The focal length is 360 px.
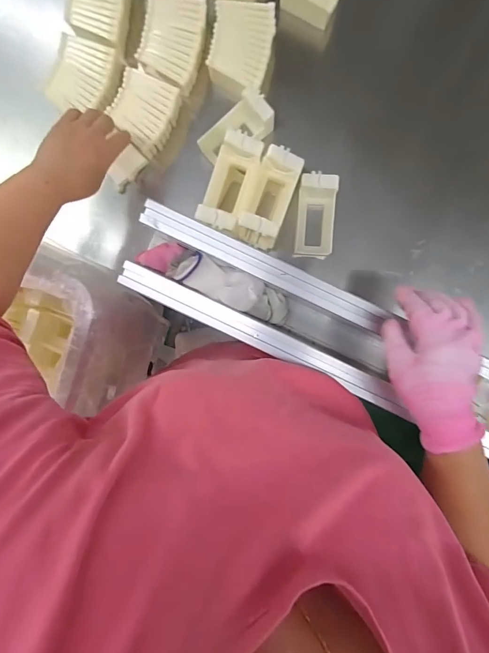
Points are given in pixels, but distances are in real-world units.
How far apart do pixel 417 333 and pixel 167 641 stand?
30.1 centimetres

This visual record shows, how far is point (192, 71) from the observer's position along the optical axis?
498 mm

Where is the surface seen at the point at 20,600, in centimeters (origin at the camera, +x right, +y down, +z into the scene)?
(-8.9, 10.8, 14.7)

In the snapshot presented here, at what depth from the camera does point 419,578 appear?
8.98 inches

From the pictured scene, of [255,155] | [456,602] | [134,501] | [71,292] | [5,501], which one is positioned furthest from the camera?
[255,155]

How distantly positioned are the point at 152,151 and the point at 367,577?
0.55 metres

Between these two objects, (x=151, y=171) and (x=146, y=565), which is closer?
(x=146, y=565)

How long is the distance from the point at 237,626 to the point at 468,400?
26.6 centimetres

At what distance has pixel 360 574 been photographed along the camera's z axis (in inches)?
8.64

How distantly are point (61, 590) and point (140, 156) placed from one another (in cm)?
52.1

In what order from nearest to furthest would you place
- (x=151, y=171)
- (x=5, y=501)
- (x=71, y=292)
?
(x=5, y=501) → (x=71, y=292) → (x=151, y=171)

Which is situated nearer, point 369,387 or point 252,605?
point 252,605

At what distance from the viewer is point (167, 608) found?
0.554 feet

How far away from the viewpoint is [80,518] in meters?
0.17

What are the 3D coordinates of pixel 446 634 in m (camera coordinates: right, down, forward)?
(0.115, 0.174, 0.206)

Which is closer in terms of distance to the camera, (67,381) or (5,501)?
(5,501)

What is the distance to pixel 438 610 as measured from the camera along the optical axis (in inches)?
8.50

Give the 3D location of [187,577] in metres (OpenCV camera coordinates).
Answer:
(-0.028, 0.123, 0.181)

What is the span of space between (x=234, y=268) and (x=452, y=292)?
1.123 ft

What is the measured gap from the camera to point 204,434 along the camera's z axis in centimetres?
24.9

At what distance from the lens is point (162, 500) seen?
0.20 metres

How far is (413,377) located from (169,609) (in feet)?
0.88

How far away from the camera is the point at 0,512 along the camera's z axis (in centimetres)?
16.5
